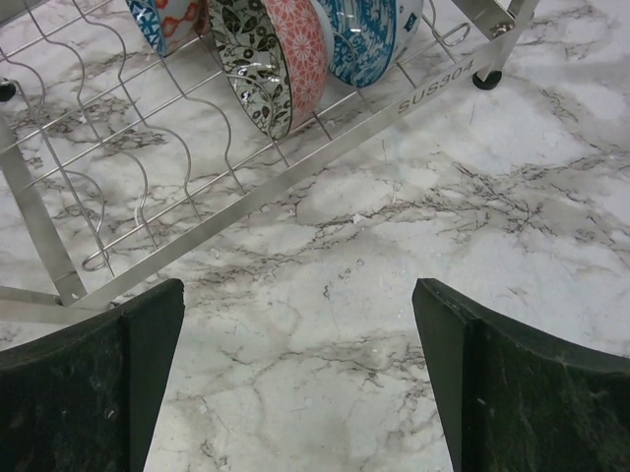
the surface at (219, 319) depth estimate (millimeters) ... 313
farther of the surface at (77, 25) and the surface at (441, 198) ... surface at (77, 25)
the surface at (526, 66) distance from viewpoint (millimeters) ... 340
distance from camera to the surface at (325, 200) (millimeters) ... 328
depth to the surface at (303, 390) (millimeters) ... 295
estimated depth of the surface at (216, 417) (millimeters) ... 296
